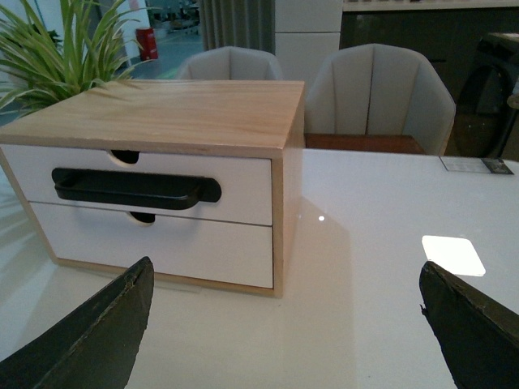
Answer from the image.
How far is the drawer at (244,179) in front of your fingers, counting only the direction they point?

0.21m.

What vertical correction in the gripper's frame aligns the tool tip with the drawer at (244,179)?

Down 0.08m.

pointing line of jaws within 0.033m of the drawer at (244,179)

No

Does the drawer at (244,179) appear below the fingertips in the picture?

No.

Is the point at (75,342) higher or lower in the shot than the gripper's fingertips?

Lower.

